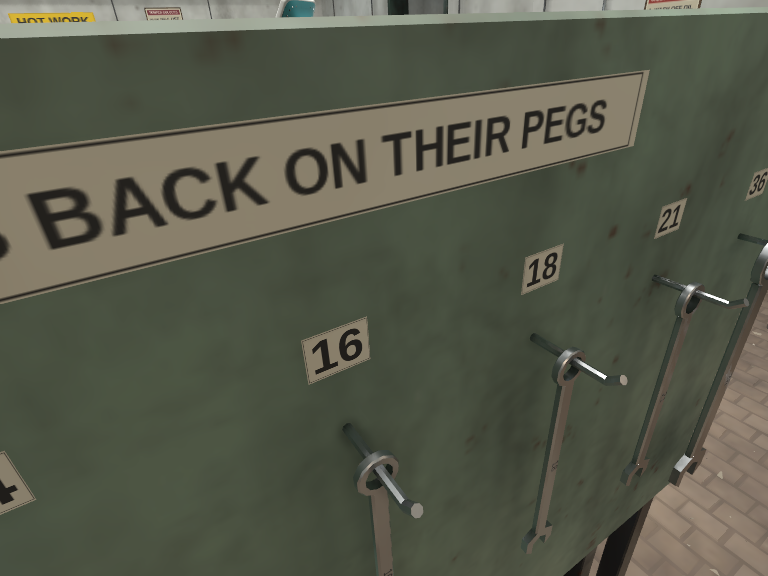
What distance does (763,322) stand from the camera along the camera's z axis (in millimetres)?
2612

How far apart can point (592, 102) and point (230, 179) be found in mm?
231

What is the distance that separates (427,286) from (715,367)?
604 millimetres

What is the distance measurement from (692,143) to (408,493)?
1.203 feet

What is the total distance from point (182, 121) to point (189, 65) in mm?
20

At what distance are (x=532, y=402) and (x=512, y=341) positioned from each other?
8.8cm

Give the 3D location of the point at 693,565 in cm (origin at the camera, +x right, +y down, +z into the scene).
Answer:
(101.0, 90.6, 144.9)

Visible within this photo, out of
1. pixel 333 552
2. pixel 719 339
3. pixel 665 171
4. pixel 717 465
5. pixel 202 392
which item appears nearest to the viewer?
pixel 202 392

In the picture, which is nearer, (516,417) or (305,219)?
(305,219)

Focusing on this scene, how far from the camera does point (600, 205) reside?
1.089ft

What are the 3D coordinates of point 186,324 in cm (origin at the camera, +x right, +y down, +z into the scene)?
(-8.8, 1.6, 19.7)

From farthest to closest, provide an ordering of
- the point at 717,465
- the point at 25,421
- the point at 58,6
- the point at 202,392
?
1. the point at 58,6
2. the point at 717,465
3. the point at 202,392
4. the point at 25,421

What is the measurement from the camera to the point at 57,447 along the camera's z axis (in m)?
0.188

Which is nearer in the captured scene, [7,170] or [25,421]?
[7,170]

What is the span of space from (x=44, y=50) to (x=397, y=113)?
0.441 feet

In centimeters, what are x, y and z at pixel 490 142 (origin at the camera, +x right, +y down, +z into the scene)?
(6.0, -8.2, 25.0)

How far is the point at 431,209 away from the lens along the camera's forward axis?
0.246 m

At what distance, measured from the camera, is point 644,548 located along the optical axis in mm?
1505

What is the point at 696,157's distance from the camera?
381 mm

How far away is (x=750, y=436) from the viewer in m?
1.891

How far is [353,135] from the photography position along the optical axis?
0.669ft

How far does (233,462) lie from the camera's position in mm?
241

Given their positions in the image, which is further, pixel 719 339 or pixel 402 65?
pixel 719 339
